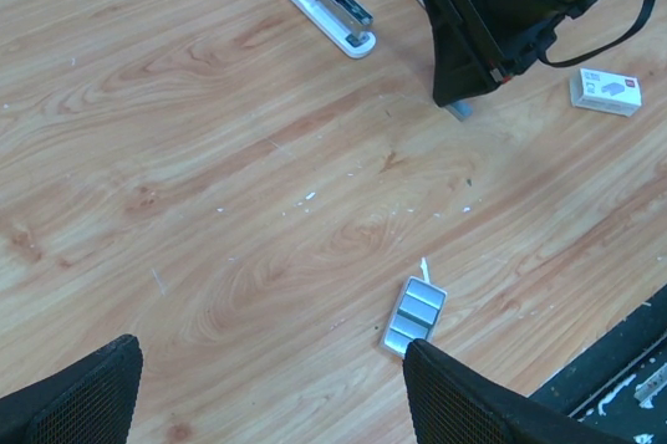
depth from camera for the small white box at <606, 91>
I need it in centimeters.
46.2 centimeters
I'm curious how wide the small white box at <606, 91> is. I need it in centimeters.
3.5 centimeters
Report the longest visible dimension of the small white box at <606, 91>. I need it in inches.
2.3 inches
